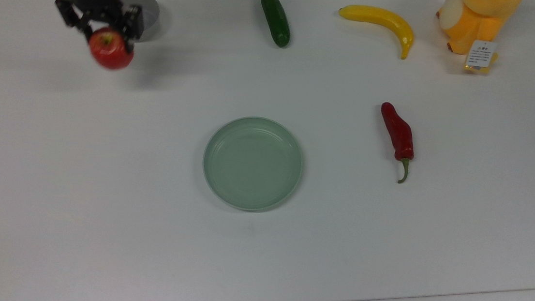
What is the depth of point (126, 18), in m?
0.756
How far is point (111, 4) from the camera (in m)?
0.705
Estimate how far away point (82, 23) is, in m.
0.740
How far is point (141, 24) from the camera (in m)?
0.755
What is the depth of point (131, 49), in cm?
79.1
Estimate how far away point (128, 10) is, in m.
0.716
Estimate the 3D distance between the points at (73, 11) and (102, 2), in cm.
11.2
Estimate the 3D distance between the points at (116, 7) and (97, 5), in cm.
3.6
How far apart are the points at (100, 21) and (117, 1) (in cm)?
5.9
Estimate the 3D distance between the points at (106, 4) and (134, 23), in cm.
5.5
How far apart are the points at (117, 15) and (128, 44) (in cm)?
7.2
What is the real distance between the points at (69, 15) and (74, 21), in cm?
1.6
